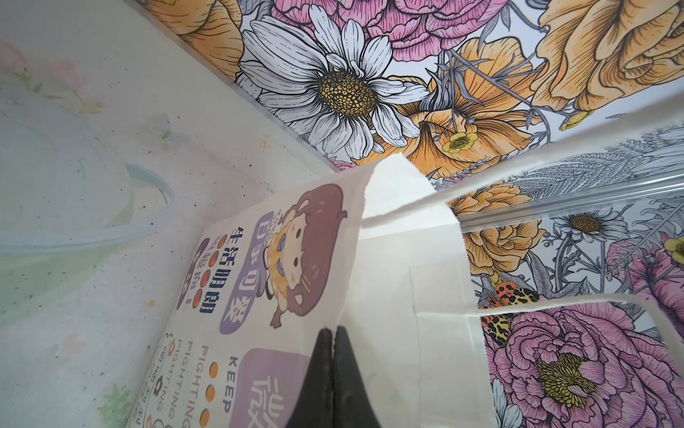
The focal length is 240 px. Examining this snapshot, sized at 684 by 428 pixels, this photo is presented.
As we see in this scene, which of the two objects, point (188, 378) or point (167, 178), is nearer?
point (188, 378)

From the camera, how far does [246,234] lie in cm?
21.7

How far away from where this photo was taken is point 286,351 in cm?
12.0

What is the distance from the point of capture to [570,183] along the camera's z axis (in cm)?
57.4

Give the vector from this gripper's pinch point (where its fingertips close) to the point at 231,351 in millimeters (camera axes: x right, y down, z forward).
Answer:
(-68, 37, 62)

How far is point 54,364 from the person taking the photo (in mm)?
196

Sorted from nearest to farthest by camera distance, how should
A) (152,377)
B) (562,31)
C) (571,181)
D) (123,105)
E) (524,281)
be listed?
(152,377) → (123,105) → (562,31) → (571,181) → (524,281)

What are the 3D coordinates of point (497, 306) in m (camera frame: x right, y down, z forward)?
(0.442, 0.251, 0.652)

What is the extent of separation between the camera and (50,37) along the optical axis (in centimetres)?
23.9

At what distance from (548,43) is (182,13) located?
503 millimetres

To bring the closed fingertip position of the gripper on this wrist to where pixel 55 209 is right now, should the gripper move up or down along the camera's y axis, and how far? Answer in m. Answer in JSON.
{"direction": "up", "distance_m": 0.049}

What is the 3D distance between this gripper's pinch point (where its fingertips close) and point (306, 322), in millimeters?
23

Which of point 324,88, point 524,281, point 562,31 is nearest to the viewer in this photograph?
point 562,31

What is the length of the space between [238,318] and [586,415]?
744mm

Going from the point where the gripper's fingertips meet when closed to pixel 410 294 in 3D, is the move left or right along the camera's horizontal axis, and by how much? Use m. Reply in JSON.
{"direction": "right", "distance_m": 0.072}

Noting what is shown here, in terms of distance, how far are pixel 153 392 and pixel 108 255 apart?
5.04 inches

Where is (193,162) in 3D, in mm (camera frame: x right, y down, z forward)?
(-186, -56, 317)

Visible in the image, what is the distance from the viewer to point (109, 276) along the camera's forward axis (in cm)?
23.3

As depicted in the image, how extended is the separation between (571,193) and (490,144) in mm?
300

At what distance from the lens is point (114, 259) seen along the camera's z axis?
0.781ft

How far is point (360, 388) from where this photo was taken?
0.214 feet

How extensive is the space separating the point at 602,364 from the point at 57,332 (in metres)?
0.873

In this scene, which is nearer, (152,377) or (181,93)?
(152,377)

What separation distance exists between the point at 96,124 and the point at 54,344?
0.195m

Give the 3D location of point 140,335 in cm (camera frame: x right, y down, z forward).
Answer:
(-19.5, 12.0, 24.0)

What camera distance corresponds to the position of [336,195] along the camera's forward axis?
13.9 cm
